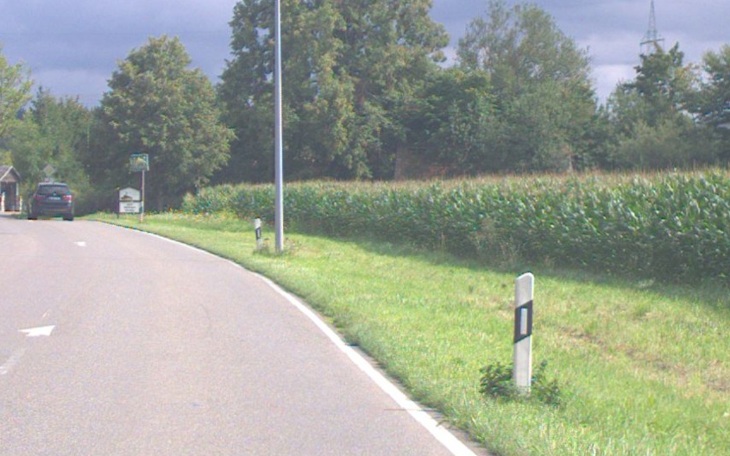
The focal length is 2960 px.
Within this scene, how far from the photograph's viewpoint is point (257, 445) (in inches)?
696

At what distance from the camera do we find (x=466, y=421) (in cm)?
1955

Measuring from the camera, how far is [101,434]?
18.5 m

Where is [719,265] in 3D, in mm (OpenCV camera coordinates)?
(5810, 607, 48803)

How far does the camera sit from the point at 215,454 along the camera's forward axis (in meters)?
16.9

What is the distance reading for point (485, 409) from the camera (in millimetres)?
19725

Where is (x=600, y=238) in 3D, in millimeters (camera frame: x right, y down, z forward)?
(4717, 213, 59626)

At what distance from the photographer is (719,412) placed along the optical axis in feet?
69.3

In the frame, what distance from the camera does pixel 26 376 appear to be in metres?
23.8

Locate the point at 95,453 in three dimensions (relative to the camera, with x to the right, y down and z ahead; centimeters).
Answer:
(-155, 129, 1690)

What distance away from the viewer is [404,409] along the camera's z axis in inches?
809

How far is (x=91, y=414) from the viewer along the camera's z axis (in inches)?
784
